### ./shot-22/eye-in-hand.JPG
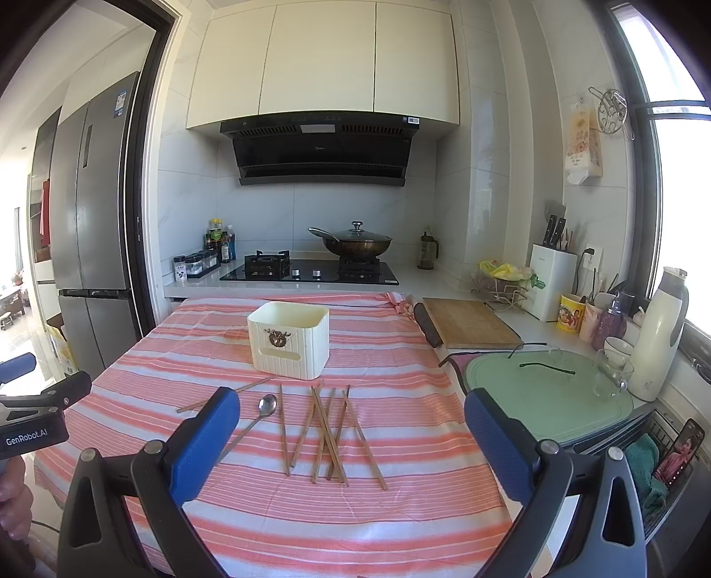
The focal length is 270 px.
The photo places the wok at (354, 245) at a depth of 43.1 inches.
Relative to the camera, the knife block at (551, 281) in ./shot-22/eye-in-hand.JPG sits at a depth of 28.1 inches.
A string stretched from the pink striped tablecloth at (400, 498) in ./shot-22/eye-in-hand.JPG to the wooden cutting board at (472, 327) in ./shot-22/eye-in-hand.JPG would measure 18.9 inches.
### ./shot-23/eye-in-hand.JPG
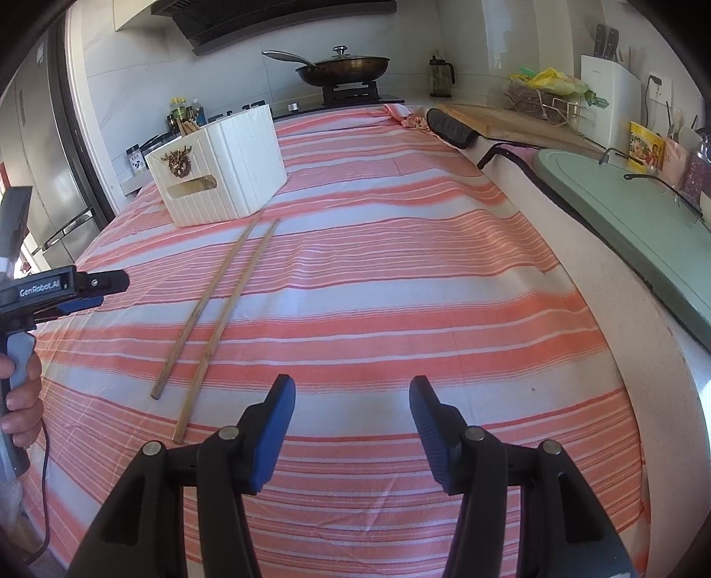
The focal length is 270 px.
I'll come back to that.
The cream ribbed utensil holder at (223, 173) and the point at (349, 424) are 11.1 inches apart.
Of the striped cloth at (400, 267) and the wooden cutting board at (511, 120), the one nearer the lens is the striped cloth.
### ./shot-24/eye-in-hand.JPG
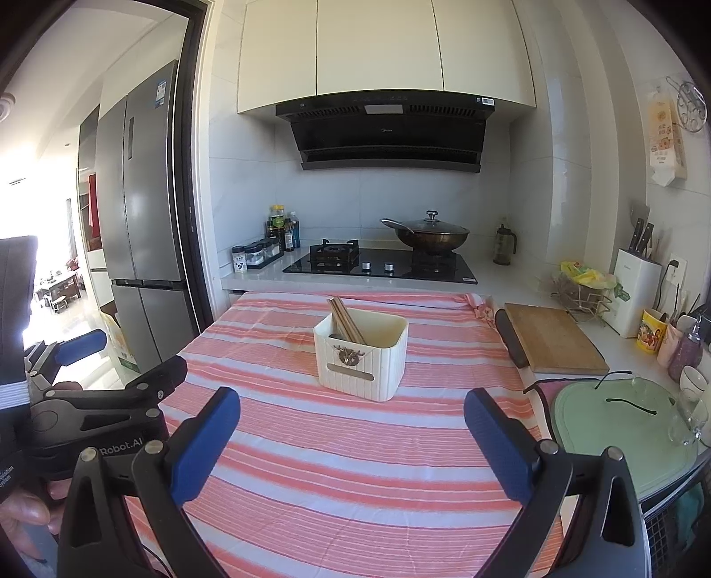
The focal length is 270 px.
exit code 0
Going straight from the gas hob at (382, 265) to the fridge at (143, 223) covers 44.5 inches.
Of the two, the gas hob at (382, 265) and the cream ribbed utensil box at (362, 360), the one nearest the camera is the cream ribbed utensil box.
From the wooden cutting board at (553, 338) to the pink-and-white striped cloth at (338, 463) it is 21.6 inches.
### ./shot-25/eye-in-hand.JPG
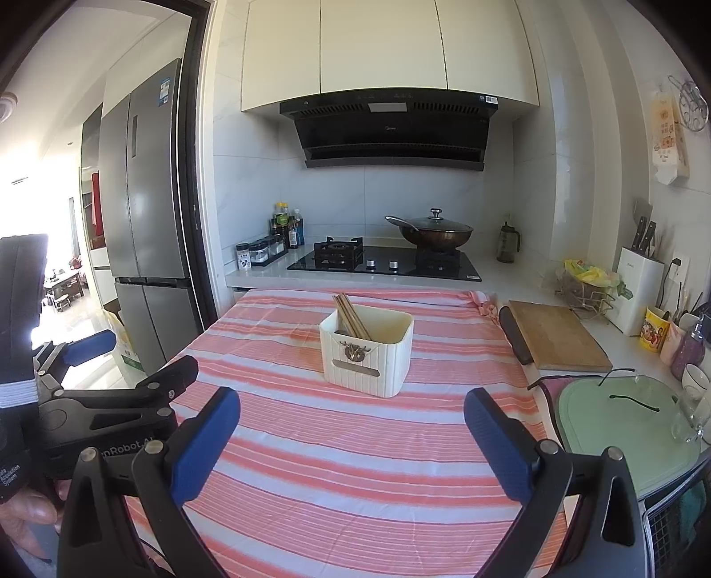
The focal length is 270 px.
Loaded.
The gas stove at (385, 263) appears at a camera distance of 43.1 inches.
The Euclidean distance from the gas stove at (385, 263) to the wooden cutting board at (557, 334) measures 28.5 inches.
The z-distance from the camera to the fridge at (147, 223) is 38.2 inches.
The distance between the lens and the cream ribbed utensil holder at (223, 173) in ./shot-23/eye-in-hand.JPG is 10.0 inches.
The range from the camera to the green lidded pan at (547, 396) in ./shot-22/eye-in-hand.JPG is 15.2 inches.
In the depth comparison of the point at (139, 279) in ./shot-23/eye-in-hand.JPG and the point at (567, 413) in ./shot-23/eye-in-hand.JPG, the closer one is the point at (567, 413) in ./shot-23/eye-in-hand.JPG.
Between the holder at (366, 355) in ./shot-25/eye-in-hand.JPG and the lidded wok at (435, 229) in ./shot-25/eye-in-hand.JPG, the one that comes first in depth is the holder.
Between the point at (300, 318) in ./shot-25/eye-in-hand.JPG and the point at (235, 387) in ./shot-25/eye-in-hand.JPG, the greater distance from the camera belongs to the point at (300, 318) in ./shot-25/eye-in-hand.JPG.
